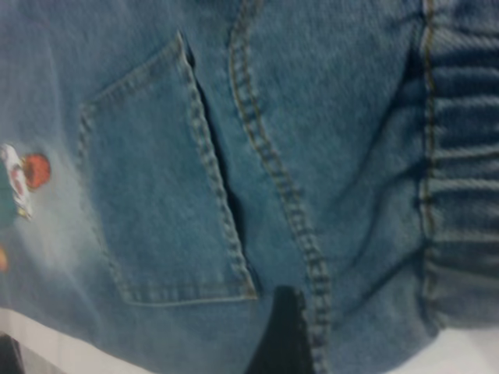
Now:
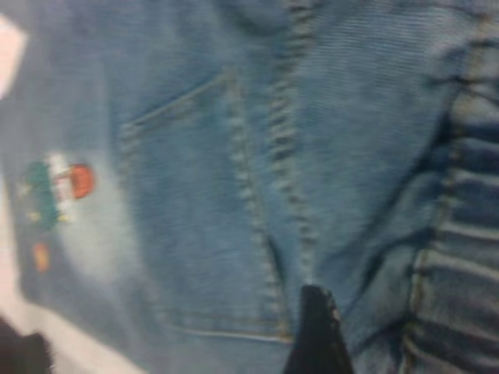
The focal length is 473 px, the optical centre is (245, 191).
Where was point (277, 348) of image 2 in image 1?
[248, 305]
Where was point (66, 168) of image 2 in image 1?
[19, 160]
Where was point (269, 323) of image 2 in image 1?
[235, 284]
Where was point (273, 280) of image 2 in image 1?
[237, 240]
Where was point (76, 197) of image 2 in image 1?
[31, 189]
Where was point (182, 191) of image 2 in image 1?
[141, 165]
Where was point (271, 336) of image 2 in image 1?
[238, 296]
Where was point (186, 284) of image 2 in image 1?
[151, 258]
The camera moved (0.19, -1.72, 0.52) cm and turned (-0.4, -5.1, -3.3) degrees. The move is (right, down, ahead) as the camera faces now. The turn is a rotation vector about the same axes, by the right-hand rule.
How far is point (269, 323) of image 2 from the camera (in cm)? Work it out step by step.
Match in image 1: (235, 284)
Lens distortion: small
Corrected for the turn = (235, 284) rotated by (0.4, 5.1, 3.3) degrees = (272, 281)
Disparity in y = 281 - 323 = -42 px
Pixels from centre = 281 - 191 = 90 px
Depth = (focal length * move down - pixels from centre * move ahead) / disparity = (473 * (-1.72) - 90 * 0.52) / (-42) = (-813.56 - 46.8) / (-42) = -860.36 / (-42) = 20.5 cm
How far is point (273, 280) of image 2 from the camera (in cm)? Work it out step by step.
Match in image 1: (237, 240)
Lens distortion: small
Corrected for the turn = (237, 240) rotated by (0.4, 5.1, 3.3) degrees = (276, 237)
Disparity in y = 237 - 280 = -43 px
Pixels from centre = 237 - 191 = 46 px
Depth = (focal length * move down - pixels from centre * move ahead) / disparity = (473 * (-1.72) - 46 * 0.52) / (-43) = (-813.56 - 23.92) / (-43) = -837.48 / (-43) = 19.5 cm
